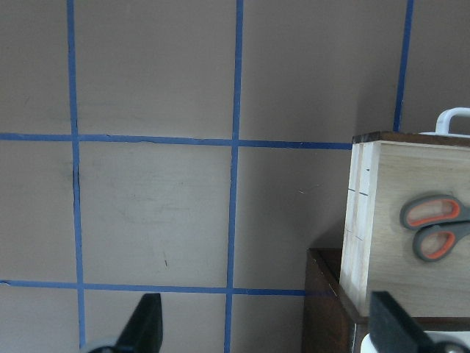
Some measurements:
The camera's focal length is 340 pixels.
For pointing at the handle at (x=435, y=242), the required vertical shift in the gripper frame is down.
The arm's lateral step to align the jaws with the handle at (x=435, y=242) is 227 mm right.
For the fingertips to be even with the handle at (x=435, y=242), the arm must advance 246 mm.
